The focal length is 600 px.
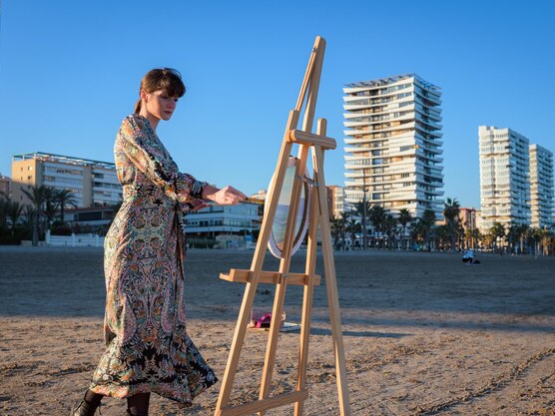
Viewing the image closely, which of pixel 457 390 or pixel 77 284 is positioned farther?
pixel 77 284

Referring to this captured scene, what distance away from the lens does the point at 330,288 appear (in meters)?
3.07

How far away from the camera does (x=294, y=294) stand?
1142 cm

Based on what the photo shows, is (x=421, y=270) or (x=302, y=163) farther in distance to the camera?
(x=421, y=270)

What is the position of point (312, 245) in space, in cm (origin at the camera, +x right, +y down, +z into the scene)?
(18, 20, 310)

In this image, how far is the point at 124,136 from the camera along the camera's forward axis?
289 centimetres

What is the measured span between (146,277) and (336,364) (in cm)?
105

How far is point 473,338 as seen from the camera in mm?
6235

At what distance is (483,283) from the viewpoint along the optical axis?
52.4 ft

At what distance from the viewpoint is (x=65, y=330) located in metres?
6.40

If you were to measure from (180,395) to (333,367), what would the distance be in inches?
87.2

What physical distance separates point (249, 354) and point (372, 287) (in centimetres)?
906

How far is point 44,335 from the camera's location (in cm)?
604

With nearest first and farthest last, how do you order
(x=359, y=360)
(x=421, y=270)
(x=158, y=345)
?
(x=158, y=345)
(x=359, y=360)
(x=421, y=270)

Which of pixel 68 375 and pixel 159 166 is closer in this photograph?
pixel 159 166

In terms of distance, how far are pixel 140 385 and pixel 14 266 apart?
59.6ft

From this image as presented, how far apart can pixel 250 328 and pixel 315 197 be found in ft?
11.8

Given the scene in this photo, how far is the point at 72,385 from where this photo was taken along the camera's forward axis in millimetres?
3981

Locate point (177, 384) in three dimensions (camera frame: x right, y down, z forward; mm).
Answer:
(-464, 817, 2765)

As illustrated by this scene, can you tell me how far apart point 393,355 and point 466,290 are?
8818 millimetres

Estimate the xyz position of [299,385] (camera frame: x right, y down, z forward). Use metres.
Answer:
(0.12, 0.91, 3.07)

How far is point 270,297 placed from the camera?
11.0 m

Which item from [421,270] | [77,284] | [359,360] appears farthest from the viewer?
[421,270]
